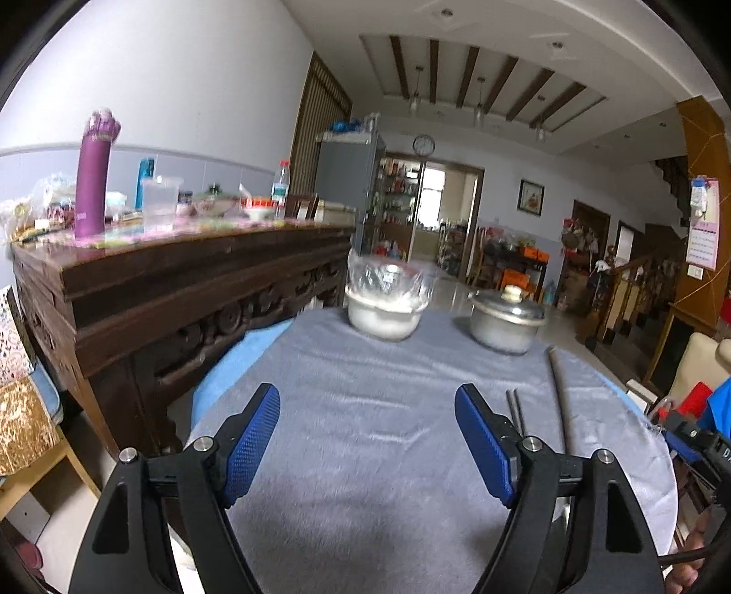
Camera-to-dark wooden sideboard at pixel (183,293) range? 30.4 cm
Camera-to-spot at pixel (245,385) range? 35.6 cm
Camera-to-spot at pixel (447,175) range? 437.1 cm
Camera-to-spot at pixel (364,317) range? 56.8 cm
